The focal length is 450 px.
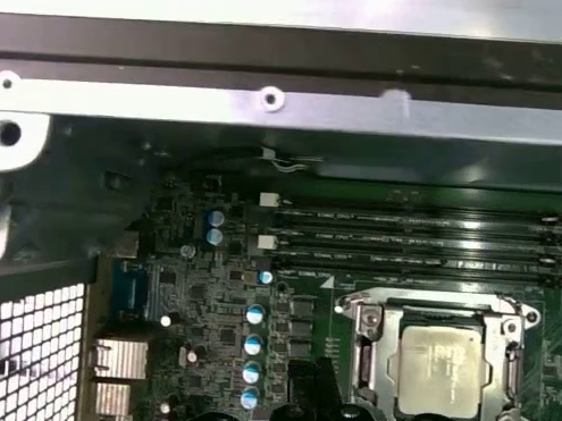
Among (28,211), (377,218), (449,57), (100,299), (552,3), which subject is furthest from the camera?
(552,3)

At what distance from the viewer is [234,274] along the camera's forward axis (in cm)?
22.9

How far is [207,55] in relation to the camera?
8.2cm

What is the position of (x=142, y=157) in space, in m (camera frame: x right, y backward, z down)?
(-0.052, -0.170, -0.020)

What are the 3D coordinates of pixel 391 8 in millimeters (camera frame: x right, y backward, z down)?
(64, -257, -117)

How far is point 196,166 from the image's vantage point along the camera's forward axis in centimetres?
21.2

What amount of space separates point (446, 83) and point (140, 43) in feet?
0.186

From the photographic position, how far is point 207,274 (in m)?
0.230

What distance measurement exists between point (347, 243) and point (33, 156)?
165 mm

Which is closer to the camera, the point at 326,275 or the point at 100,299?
the point at 100,299

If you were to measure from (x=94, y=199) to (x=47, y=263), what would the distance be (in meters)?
0.029

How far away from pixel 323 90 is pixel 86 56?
0.145ft

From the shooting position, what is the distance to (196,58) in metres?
0.082

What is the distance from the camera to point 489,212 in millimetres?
225

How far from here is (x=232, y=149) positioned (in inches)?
7.01

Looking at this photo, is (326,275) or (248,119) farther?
(326,275)

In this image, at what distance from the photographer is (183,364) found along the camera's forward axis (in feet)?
0.740
